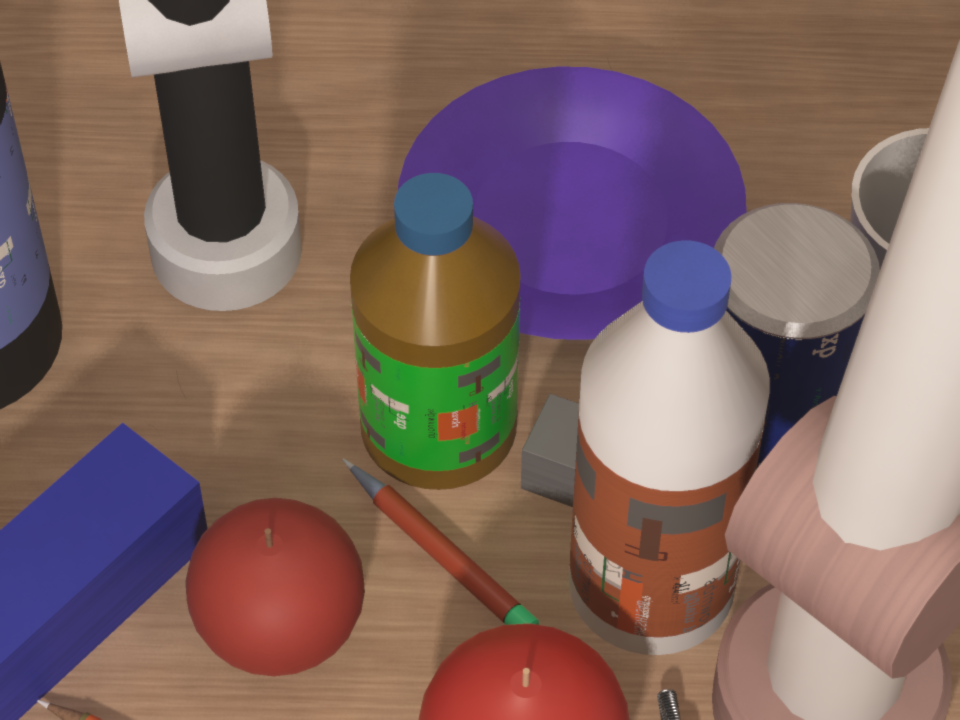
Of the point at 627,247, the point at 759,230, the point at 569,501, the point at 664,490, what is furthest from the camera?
the point at 627,247

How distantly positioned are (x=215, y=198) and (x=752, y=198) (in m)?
0.253

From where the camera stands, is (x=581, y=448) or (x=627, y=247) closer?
(x=581, y=448)

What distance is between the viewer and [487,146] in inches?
44.47

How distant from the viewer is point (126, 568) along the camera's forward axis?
97.1 centimetres

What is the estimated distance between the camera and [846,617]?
839mm

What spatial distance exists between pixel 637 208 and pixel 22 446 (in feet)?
0.973

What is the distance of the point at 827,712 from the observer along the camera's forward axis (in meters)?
0.920

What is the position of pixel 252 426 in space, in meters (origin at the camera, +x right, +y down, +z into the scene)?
(-0.098, 0.029, 1.051)

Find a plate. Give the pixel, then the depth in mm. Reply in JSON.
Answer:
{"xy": [583, 184], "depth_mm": 1123}

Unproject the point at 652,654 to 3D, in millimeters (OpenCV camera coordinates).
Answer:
(70, 119, 987)

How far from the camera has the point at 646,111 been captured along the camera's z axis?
1135mm

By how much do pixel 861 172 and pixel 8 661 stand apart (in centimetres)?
39.0

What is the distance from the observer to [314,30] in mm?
1183

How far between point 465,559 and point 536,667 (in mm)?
108

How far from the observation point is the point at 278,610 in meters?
0.934

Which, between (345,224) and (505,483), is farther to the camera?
(345,224)

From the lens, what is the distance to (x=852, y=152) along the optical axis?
1.139 meters
